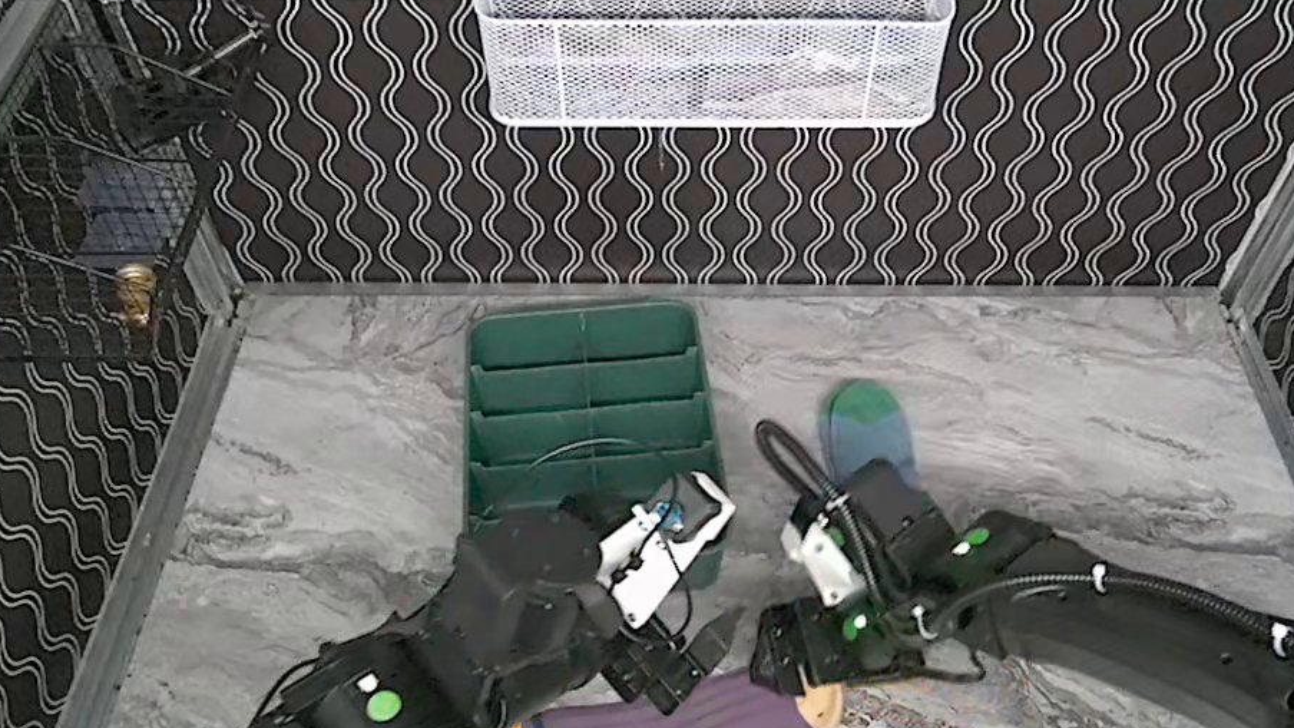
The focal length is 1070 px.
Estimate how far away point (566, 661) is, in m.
0.59
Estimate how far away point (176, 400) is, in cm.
118.7
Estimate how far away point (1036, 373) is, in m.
1.16
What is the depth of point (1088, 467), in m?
1.09
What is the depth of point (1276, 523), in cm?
102.9
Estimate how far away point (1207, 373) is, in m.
1.16
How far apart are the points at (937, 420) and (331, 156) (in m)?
0.70
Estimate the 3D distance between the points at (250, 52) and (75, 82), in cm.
20.2
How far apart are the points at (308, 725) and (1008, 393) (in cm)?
83.9
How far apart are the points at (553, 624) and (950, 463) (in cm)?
64.8
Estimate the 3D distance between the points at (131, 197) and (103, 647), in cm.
42.2
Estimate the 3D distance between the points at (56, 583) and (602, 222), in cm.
64.5
